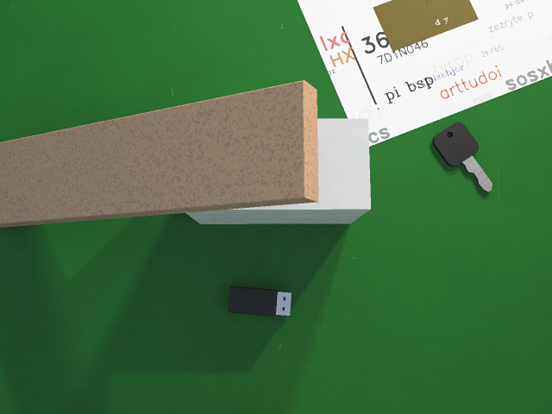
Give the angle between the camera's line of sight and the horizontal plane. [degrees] 82 deg
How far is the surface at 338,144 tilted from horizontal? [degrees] 0 deg
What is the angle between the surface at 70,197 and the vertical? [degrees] 61 deg
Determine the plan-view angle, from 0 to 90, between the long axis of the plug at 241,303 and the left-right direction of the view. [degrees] 4 deg
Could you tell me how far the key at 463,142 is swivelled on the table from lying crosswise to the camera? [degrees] 57 deg
